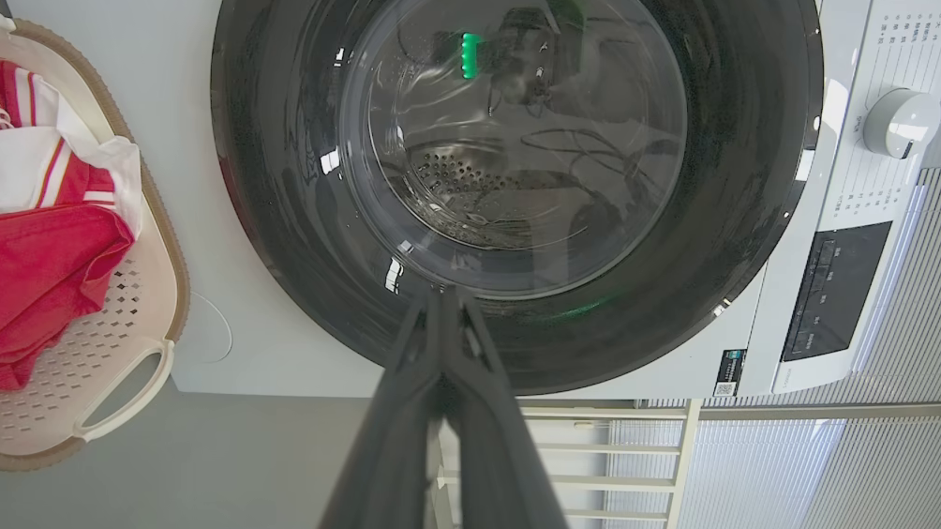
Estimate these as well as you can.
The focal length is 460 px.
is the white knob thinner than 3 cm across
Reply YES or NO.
NO
